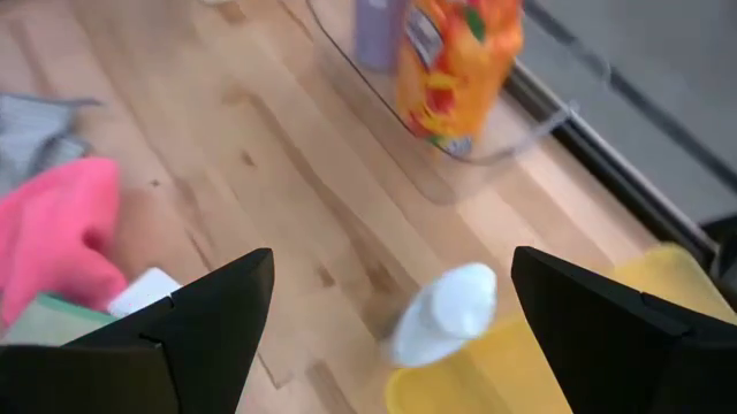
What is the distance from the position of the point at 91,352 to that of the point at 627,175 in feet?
1.407

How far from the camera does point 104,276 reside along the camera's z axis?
0.991 ft

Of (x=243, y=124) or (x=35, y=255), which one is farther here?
(x=243, y=124)

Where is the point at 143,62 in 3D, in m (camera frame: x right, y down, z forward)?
(-0.251, -0.158, 0.416)

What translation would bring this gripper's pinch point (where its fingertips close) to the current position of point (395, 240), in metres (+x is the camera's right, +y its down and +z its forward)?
(0.017, 0.017, 0.241)

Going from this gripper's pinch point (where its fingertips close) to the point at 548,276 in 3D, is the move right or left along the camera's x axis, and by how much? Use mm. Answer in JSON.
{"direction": "right", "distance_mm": 33}

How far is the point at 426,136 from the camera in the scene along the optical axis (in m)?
0.353

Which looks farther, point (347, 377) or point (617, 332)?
point (347, 377)

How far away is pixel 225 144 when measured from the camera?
1.255ft

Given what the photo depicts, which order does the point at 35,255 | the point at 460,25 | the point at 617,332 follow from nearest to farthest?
the point at 617,332
the point at 460,25
the point at 35,255

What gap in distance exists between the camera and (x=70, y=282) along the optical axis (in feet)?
0.958

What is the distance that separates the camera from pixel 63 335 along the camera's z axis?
0.271 meters

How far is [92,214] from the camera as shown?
0.308m

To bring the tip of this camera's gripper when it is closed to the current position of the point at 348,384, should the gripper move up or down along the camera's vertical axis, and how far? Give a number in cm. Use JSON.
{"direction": "down", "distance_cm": 13.0}

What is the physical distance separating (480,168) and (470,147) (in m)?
0.023

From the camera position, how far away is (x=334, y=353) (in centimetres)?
31.3

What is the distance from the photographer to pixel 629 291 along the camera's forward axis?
75 mm

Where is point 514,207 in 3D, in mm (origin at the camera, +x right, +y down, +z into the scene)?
(144, 5, 363)

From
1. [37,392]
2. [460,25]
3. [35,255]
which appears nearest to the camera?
[37,392]

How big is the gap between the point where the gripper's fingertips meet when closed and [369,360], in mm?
232

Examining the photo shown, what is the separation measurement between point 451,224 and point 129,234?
0.302m

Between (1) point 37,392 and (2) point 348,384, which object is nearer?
(1) point 37,392

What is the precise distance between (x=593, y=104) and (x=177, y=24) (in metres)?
0.503

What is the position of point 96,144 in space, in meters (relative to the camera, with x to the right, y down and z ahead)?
(-0.276, -0.060, 0.378)

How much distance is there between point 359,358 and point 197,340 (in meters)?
0.268

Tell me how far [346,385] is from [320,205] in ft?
0.526

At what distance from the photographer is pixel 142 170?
36.9cm
